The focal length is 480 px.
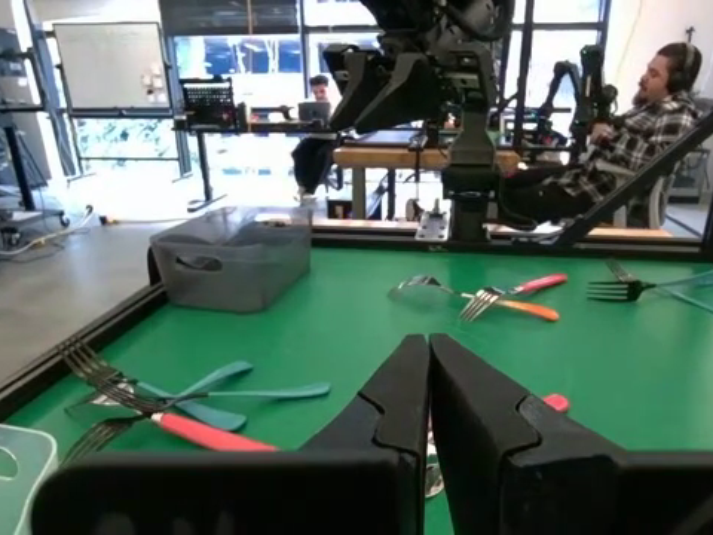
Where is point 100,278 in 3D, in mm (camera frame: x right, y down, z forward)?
(-1625, 72, 3136)

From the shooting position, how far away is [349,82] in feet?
1.433

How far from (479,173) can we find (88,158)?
15.488 feet

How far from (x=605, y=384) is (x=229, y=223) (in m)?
0.543

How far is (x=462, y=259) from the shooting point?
2.329 ft

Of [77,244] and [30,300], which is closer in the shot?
[30,300]

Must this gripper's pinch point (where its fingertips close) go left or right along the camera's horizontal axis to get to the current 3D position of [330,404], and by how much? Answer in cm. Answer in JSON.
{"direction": "left", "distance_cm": 3.6}

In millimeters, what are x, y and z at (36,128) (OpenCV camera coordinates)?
(-2718, -1182, 4221)

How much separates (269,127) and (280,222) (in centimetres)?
341.3

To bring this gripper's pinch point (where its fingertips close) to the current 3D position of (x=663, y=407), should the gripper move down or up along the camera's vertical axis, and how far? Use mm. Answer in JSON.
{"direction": "down", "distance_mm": 91}

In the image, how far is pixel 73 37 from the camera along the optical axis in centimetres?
422.9

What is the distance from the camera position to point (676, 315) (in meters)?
0.514

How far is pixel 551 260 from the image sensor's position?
2.270 ft

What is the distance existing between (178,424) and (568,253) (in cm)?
59.0

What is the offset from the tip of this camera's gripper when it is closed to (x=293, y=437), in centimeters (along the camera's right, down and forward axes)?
(-6.2, 10.4, 24.4)

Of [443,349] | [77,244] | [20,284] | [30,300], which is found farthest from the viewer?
[77,244]

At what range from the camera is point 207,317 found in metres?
0.553

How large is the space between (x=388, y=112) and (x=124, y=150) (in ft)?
15.403

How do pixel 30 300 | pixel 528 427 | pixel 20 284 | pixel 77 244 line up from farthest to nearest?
1. pixel 77 244
2. pixel 20 284
3. pixel 30 300
4. pixel 528 427

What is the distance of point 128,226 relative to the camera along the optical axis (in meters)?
4.259

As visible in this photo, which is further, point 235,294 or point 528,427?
point 235,294

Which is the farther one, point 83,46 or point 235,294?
point 83,46

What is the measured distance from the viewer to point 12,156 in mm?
3877

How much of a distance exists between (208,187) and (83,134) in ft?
4.062

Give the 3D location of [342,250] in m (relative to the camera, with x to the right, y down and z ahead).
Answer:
(-0.021, -0.027, 0.765)

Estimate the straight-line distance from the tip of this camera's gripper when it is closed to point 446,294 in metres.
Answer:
0.493

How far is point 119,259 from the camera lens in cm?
347.7
